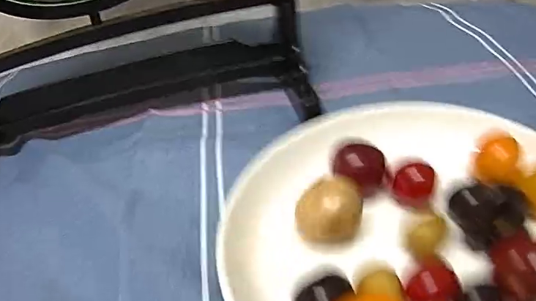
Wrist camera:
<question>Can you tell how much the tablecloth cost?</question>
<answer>No, the photo can't show its price.</answer>
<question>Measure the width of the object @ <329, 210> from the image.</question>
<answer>Approximately 3.9 cm.</answer>
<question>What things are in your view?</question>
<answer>A white plate, small roundish fruit-like items, a blue striped cloth and a black frame-like object.</answer>
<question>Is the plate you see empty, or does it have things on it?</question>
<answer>It has a number of small roundish items on it.</answer>
